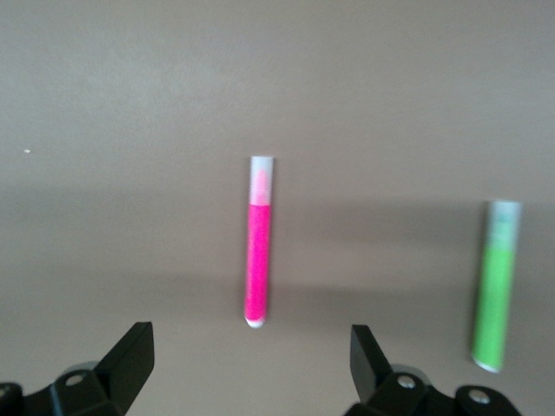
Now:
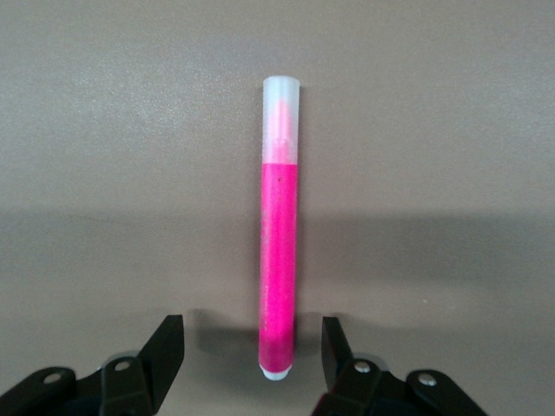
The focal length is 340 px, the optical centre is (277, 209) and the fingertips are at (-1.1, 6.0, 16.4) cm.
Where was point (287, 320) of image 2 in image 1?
[261, 291]
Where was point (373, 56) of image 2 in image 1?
[319, 140]
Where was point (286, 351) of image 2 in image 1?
[262, 310]
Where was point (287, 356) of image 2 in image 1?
[263, 312]
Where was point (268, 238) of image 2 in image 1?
[252, 247]
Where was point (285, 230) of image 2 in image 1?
[262, 243]
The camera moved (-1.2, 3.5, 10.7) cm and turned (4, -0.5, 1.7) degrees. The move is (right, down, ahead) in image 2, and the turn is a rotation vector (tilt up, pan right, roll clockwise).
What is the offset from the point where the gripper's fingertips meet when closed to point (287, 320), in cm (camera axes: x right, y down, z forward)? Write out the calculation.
Same point in image 1: (261, 291)
Lens distortion: small
With the camera's turn undone = (261, 291) rotated by (-4, 0.5, -1.7) degrees = (267, 317)
Disparity in x = 267 - 287 = -20 px
Pixels from centre = 267 - 277 = -10 px
Depth = (focal length · move right - pixels from centre · move ahead) / disparity = (340 · (-1.2) - (-10) · 10.7) / (-20) = (-408 - (-107)) / (-20) = -301 / (-20) = 15.1 cm
Right of the camera = (x - centre x) · depth / focal length = (287 - 277) · 15.1 / 340 = 0.4 cm
Down from the camera = (y - centre y) · depth / focal length = (320 - 209) · 15.1 / 340 = 4.9 cm
Offset = (right, down, depth) - fingertips = (0.4, 4.9, 15.1) - (-1.1, 6.0, 16.4) = (1.5, -1.1, -1.3) cm
If I closed now, would that point be between the fingertips? maybe
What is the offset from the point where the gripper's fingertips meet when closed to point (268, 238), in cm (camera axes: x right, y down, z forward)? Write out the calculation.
Same point in image 1: (252, 247)
Lens distortion: small
With the camera's turn undone = (252, 247) rotated by (-4, 0.5, -1.7) degrees = (256, 272)
Disparity in y = 272 - 238 = 34 px
Pixels from centre = 272 - 209 = 63 px
Depth = (focal length · move down - pixels from centre · move ahead) / disparity = (340 · 3.5 - 63 · 10.7) / 34 = (1190 - 674.1) / 34 = 515.9 / 34 = 15.2 cm
Right of the camera = (x - centre x) · depth / focal length = (268 - 277) · 15.2 / 340 = -0.4 cm
Down from the camera = (y - centre y) · depth / focal length = (238 - 209) · 15.2 / 340 = 1.3 cm
Offset = (right, down, depth) - fingertips = (-0.4, 1.3, 15.2) - (-1.1, 6.0, 16.4) = (0.7, -4.7, -1.2) cm
If I closed now, would that point be between the fingertips? no
